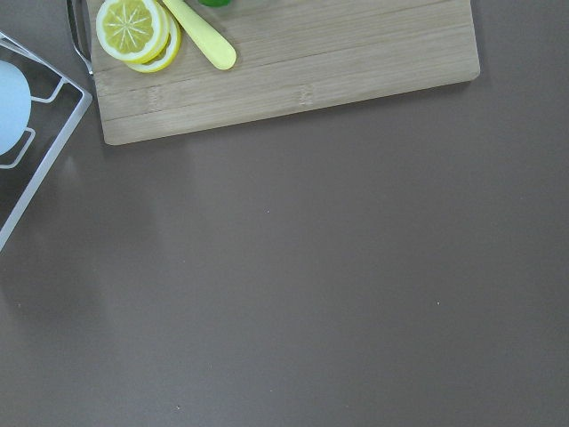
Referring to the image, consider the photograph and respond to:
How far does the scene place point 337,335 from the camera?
37.2 centimetres

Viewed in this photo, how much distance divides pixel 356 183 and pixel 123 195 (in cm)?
21.6

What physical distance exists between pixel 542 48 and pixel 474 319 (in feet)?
0.77

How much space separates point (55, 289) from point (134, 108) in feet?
0.63

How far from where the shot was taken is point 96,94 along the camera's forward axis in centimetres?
38.4

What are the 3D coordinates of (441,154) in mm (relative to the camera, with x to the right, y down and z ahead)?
(134, -53, 355)

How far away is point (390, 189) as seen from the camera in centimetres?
36.1

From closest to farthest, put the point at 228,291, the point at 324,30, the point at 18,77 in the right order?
the point at 18,77 < the point at 324,30 < the point at 228,291

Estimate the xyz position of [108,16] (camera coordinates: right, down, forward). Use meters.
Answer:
(-0.148, -0.167, 0.344)

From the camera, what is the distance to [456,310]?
14.17 inches

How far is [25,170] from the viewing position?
385 millimetres

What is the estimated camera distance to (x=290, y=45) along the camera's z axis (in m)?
0.35

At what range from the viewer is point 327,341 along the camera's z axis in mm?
373

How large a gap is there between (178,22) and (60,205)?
0.662ft

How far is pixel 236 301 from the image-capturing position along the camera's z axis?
380mm

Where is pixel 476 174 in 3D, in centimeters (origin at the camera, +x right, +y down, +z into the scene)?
(16.3, -3.5, 35.3)

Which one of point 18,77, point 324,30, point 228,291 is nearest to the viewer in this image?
point 18,77

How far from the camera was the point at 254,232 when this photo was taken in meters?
0.38

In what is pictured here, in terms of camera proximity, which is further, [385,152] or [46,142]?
[46,142]

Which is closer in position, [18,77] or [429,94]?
[18,77]

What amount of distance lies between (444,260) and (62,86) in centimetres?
37.7

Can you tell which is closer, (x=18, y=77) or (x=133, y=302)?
(x=18, y=77)
